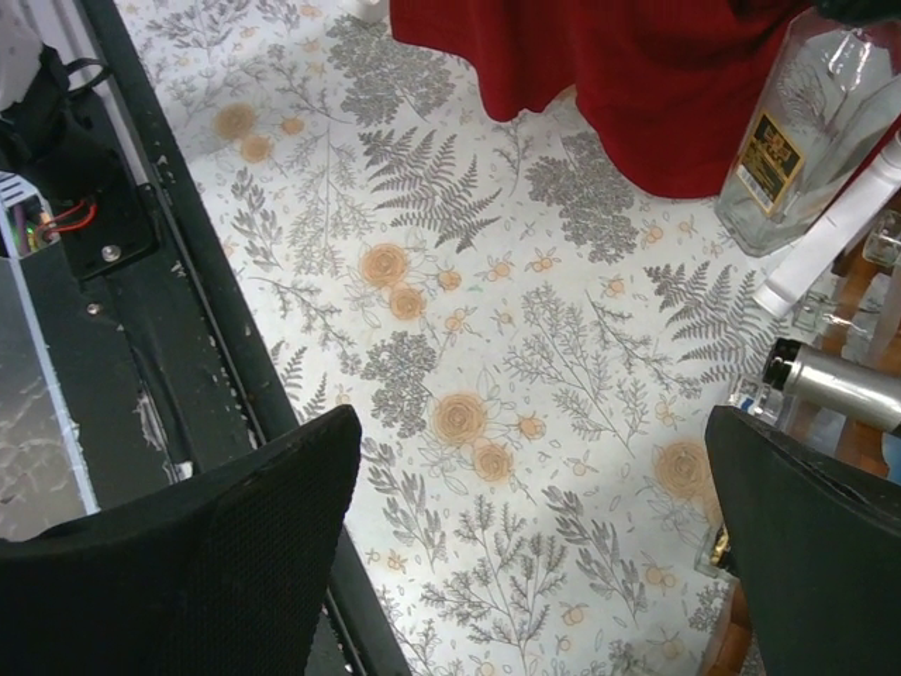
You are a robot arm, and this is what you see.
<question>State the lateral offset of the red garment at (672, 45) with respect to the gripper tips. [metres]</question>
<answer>0.105 m right.</answer>
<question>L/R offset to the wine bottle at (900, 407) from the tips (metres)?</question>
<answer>0.180 m right.</answer>
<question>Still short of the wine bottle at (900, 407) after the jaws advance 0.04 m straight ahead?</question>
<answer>Yes.</answer>
